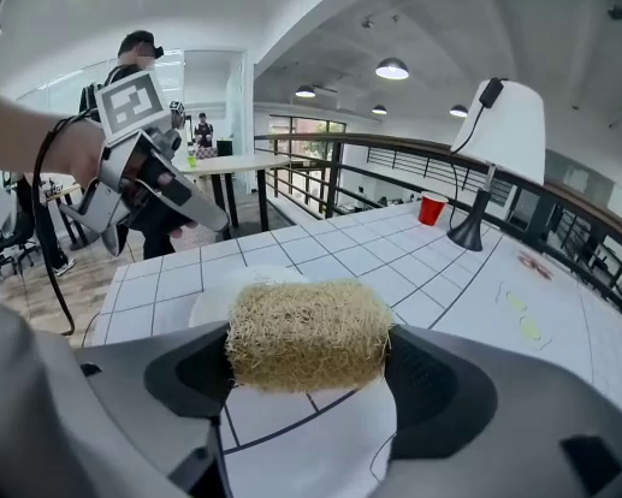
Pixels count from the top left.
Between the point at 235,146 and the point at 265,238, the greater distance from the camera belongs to the point at 235,146.
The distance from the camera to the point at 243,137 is 2.69 m.
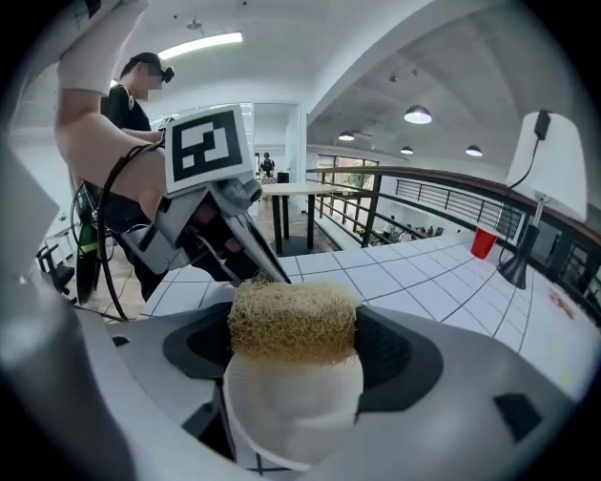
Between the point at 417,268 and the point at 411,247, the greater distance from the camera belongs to the point at 411,247.
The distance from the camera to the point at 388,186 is 5.58 m.
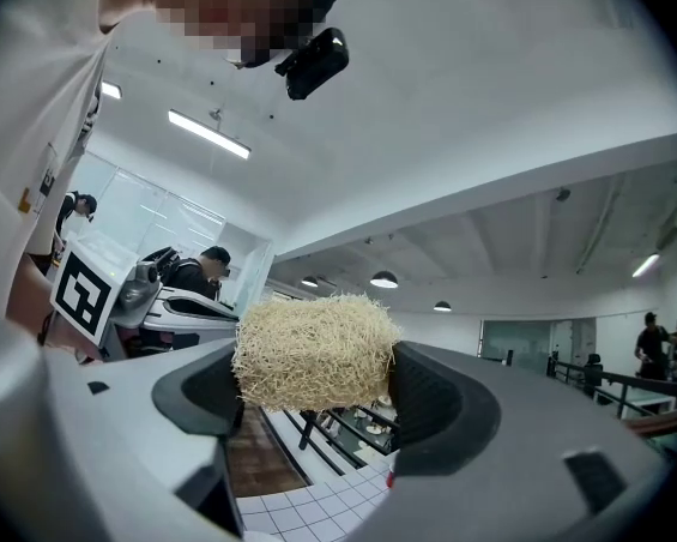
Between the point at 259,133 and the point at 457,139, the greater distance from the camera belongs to the point at 259,133.
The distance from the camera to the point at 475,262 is 4.02 m.
